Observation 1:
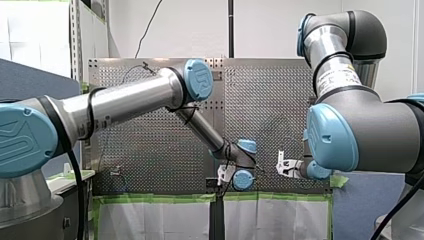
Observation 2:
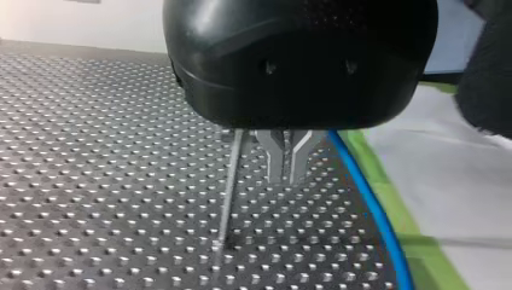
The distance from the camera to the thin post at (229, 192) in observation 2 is 28 centimeters.
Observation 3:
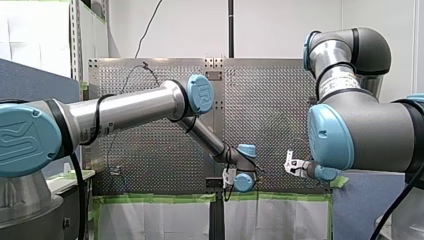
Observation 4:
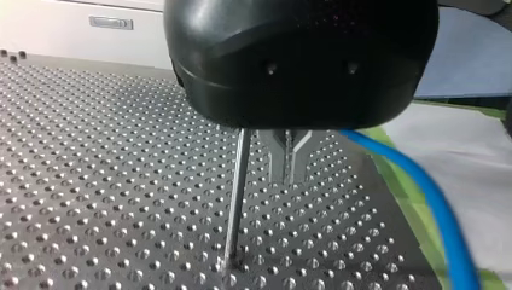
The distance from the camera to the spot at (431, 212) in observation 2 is 40 centimeters.
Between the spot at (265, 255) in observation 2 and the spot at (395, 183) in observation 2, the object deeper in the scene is the spot at (395, 183) in observation 2.
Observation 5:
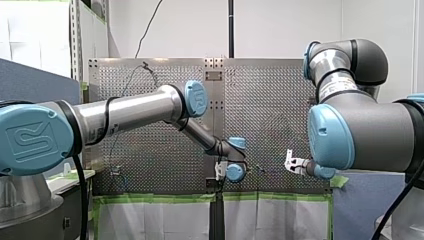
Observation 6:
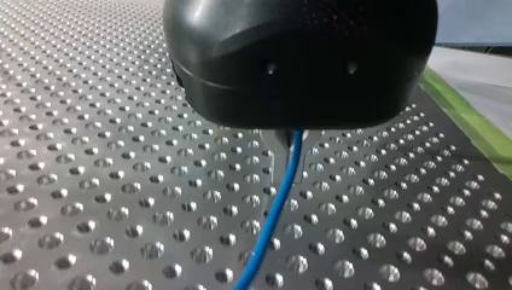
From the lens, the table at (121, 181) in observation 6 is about 19 centimeters away.
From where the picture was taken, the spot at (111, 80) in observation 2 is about 55 centimeters away.
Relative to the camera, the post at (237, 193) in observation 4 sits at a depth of 23 centimeters.
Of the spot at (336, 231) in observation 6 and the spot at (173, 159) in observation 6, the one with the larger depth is the spot at (173, 159) in observation 6.
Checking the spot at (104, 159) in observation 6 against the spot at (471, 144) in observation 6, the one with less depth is the spot at (104, 159) in observation 6.
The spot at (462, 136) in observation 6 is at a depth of 30 centimeters.
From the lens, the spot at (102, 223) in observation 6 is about 16 centimeters away.
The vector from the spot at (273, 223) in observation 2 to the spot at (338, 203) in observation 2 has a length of 8 centimeters.
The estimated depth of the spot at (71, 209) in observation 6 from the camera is 16 centimeters.
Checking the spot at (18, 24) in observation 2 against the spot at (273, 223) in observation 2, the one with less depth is the spot at (273, 223) in observation 2.
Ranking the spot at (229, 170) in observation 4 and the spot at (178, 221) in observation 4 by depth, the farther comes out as the spot at (229, 170) in observation 4.
